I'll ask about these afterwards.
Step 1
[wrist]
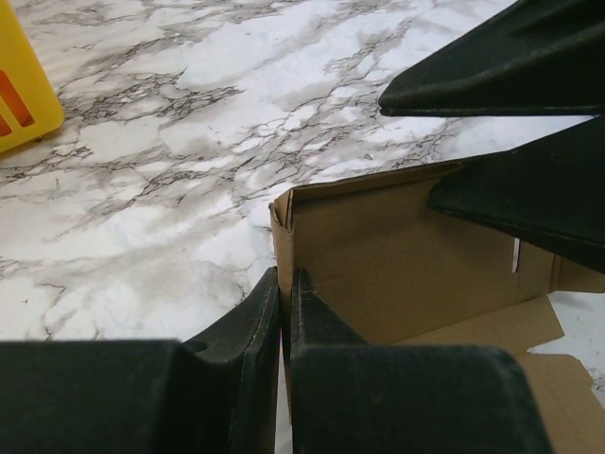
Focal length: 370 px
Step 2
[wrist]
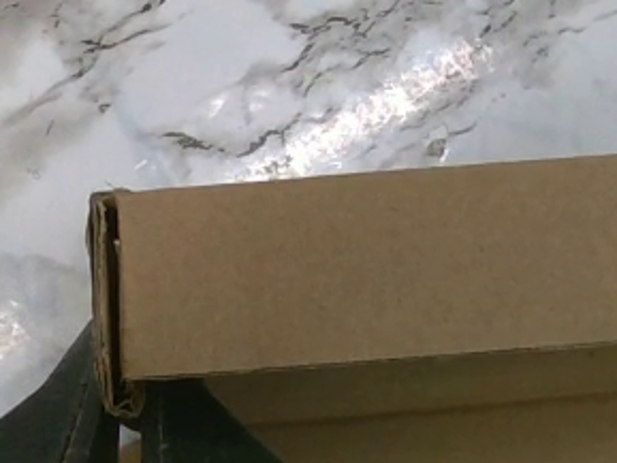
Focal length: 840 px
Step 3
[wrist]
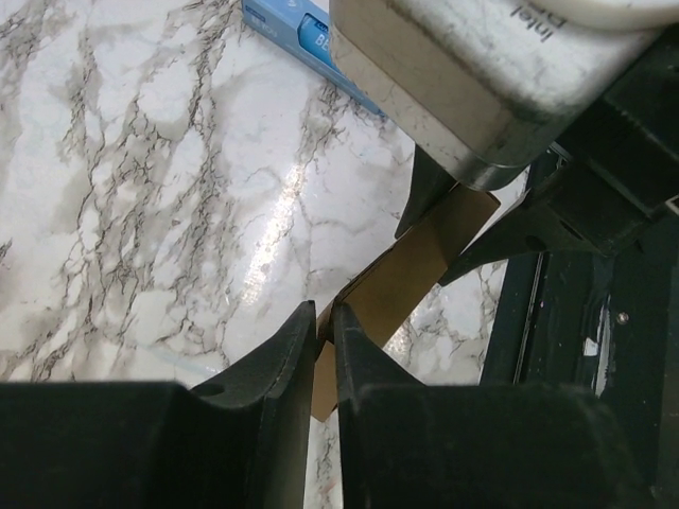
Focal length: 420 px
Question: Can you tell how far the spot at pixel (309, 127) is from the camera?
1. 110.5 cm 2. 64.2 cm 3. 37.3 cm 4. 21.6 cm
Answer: 3.

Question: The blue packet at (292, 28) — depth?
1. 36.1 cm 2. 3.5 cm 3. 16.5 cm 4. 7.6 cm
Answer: 1.

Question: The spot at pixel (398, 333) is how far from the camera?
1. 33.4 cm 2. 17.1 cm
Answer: 1.

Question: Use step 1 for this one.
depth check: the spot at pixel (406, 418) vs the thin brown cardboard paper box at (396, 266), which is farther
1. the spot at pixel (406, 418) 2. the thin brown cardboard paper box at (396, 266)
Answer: 2.

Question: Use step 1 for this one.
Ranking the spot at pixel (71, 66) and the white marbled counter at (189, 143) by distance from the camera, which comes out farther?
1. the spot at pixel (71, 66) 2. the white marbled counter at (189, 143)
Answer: 1.

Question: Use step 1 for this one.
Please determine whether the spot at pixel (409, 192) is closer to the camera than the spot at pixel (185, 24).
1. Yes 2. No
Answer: 1.

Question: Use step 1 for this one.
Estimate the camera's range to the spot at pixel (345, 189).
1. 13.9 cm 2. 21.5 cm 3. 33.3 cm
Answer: 1.

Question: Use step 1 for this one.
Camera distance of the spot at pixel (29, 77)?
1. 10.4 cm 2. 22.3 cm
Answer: 2.

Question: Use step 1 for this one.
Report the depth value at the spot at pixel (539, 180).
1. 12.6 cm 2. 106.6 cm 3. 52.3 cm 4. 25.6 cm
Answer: 1.

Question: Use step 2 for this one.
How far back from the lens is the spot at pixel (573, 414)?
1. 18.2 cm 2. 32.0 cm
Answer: 1.

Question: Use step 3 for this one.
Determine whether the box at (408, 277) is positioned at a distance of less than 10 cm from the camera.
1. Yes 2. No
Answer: 2.

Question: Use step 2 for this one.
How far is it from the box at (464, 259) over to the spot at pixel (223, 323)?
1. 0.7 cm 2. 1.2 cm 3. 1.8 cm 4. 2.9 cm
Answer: 4.

